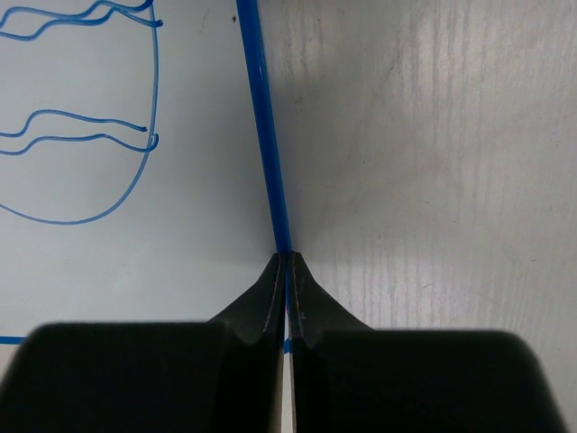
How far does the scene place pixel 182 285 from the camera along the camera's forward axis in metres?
0.17

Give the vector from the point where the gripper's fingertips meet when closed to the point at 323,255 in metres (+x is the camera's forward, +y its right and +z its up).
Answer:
(0.002, 0.016, 0.003)

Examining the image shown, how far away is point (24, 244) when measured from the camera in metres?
0.17

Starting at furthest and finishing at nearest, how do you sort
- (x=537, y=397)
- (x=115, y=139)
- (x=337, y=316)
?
(x=115, y=139)
(x=337, y=316)
(x=537, y=397)

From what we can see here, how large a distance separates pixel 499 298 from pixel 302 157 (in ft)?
0.34

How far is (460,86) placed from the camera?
113mm

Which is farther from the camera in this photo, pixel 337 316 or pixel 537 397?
pixel 337 316

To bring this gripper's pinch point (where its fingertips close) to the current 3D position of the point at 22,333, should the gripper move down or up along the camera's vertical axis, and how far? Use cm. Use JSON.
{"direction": "down", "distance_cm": 5.0}

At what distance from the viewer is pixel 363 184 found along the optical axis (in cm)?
13.4

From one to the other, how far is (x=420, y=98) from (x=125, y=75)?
104 mm

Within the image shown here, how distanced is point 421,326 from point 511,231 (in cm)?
5.8

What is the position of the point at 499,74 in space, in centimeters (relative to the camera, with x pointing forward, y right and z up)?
(11.0, 6.6, 4.6)

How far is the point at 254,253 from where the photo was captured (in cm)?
15.5

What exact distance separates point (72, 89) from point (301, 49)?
88 millimetres

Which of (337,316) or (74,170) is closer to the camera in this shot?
(337,316)

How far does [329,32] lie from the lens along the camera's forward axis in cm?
11.1

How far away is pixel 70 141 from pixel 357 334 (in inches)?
5.95

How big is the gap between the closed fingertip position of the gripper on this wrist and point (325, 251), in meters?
0.02

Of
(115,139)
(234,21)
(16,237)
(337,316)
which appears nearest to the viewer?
(337,316)

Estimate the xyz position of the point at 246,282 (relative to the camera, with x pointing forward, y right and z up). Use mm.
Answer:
(164, -20, -29)

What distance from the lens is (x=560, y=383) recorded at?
0.542 feet

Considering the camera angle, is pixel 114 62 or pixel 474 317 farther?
pixel 474 317

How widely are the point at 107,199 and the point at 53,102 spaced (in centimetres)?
4.3

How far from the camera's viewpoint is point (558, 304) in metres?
0.14

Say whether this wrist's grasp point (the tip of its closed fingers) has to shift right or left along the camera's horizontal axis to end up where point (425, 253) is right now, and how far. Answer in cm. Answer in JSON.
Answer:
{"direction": "right", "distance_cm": 5.7}

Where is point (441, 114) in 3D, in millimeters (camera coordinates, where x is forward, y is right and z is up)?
(118, 51, 36)

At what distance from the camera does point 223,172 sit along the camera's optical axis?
5.46 inches
